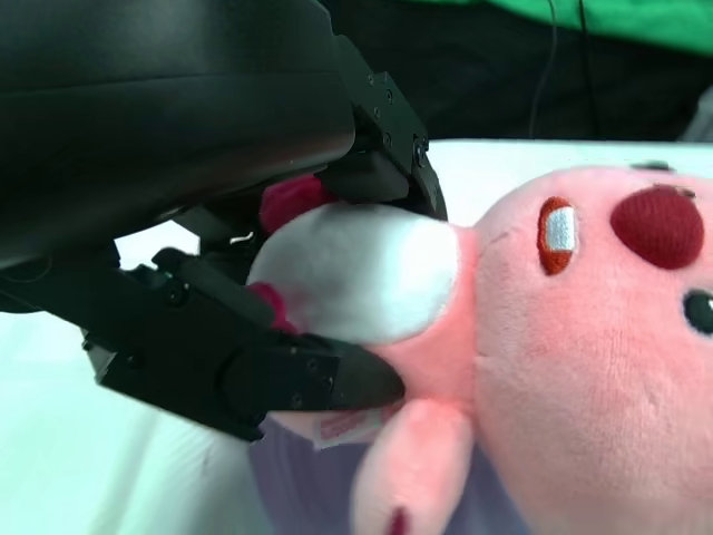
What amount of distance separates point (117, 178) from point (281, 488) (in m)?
0.178

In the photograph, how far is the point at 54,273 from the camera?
0.231 ft

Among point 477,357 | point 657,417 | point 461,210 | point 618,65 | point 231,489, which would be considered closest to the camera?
point 657,417

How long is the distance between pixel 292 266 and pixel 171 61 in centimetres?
6.6

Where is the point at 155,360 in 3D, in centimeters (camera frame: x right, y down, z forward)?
(-3.8, 1.7, 8.1)

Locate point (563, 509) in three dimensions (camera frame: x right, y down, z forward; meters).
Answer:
(0.041, 0.049, 0.089)

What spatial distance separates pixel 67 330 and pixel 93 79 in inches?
10.05

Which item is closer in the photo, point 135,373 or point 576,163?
point 135,373

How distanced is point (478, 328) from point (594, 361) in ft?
0.088

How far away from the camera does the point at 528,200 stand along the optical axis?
0.100 metres

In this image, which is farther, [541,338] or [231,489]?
[231,489]

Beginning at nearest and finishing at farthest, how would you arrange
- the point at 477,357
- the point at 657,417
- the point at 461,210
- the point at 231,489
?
the point at 657,417
the point at 477,357
the point at 231,489
the point at 461,210

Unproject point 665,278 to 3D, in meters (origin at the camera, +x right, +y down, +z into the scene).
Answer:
(0.057, 0.002, 0.082)

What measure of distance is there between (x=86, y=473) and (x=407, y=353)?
17.7cm

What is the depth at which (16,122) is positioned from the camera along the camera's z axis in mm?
51

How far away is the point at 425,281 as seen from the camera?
0.109 meters

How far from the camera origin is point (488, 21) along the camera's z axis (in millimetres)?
664

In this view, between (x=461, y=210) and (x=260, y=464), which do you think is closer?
(x=260, y=464)

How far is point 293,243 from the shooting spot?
0.404 feet

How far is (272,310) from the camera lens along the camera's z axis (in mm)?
100

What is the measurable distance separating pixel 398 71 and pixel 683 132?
0.509m

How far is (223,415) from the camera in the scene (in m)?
0.089

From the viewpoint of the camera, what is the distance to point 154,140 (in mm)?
60
